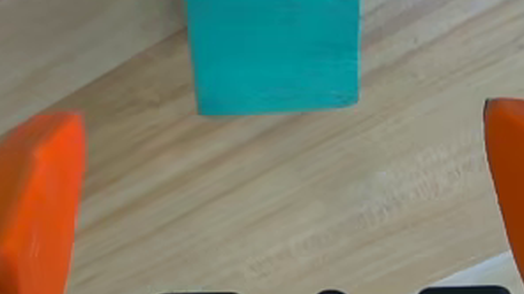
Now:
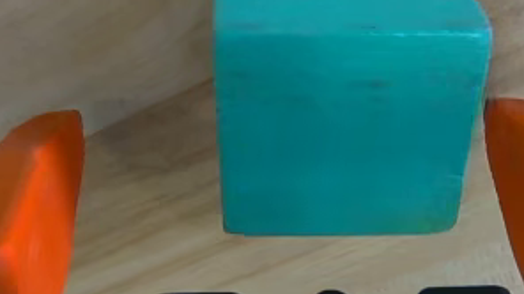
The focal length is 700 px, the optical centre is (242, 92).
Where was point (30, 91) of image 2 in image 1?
[54, 44]
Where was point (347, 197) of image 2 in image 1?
[281, 81]
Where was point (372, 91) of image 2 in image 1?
out of view
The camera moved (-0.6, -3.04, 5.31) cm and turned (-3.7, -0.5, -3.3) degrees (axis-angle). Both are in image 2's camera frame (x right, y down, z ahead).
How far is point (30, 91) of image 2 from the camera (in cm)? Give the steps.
Match in image 1: (54, 44)
Lens distortion: small
Without the rotation = (54, 44) rotated by (3.7, 0.5, 3.3) degrees = (64, -12)
Disparity in y = -12 - 91 = -103 px
Pixels from centre = -12 - 92 = -104 px
Depth = (focal length * move down - pixels from centre * move ahead) / disparity = (700 * (-3.04) - (-104) * 5.31) / (-103) = (-2128 - (-552.24)) / (-103) = -1575.76 / (-103) = 15.3 cm
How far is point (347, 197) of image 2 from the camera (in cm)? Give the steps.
Match in image 1: (281, 81)
Lens distortion: small
Without the rotation = (281, 81) rotated by (3.7, 0.5, 3.3) degrees = (289, 38)
Disparity in y = 38 - 197 = -159 px
Pixels from centre = 38 - 92 = -54 px
Depth = (focal length * move down - pixels from centre * move ahead) / disparity = (700 * (-3.04) - (-54) * 5.31) / (-159) = (-2128 - (-286.74)) / (-159) = -1841.26 / (-159) = 11.6 cm
